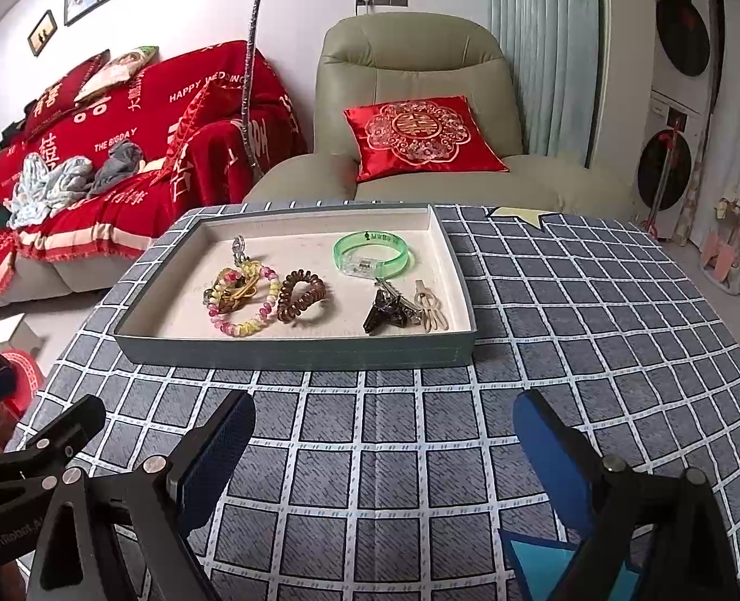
**Can you see the tray?**
yes

**Less than 9.6cm from the camera: is that where the checked tablecloth at x=392, y=448 is? (Use None if it's out of view.)**
no

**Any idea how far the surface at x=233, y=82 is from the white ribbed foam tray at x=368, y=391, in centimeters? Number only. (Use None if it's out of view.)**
None

